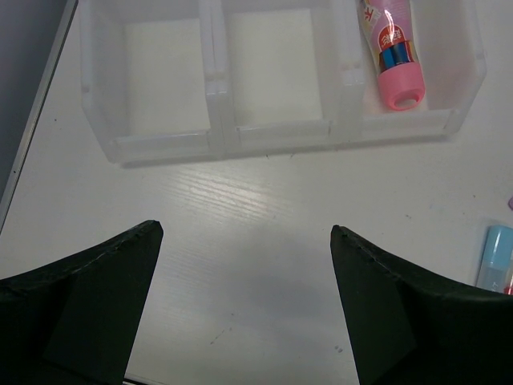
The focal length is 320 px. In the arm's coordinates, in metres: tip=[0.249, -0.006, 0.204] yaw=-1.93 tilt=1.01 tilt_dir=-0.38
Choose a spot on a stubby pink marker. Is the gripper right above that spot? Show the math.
Stubby pink marker: at (385, 19)
Where the gripper would land: (248, 234)
Gap right in the image ≈ 0.139 m
Gap up in the image ≈ 0.216 m
Image right, in the arm's axes = (cos(yaw), sin(yaw)) = (cos(-1.93), sin(-1.93)) = (-0.352, -0.936)
Image up, in the arm's axes = (-sin(yaw), cos(yaw)) = (0.936, -0.352)
Move = gap right · image right + gap up · image up = 0.139 · (-0.352, -0.936) + 0.216 · (0.936, -0.352) = (0.153, -0.206) m
Goal = tip + move = (0.249, -0.006) + (0.153, -0.206) = (0.402, -0.212) m
Length of the move = √(0.153² + (-0.206)²) = 0.257 m
Lined up (within 0.02 m)? 0.257 ≥ 0.02, so no
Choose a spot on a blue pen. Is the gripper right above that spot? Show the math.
Blue pen: at (498, 252)
Where the gripper would land: (248, 234)
Gap right in the image ≈ 0.266 m
Gap up in the image ≈ -0.019 m
Image right, in the arm's axes = (cos(yaw), sin(yaw)) = (cos(-1.93), sin(-1.93)) = (-0.352, -0.936)
Image up, in the arm's axes = (-sin(yaw), cos(yaw)) = (0.936, -0.352)
Move = gap right · image right + gap up · image up = 0.266 · (-0.352, -0.936) + (-0.019) · (0.936, -0.352) = (-0.111, -0.242) m
Goal = tip + move = (0.249, -0.006) + (-0.111, -0.242) = (0.138, -0.248) m
Length of the move = √((-0.111)² + (-0.242)²) = 0.266 m
Lined up (within 0.02 m)? 0.266 ≥ 0.02, so no
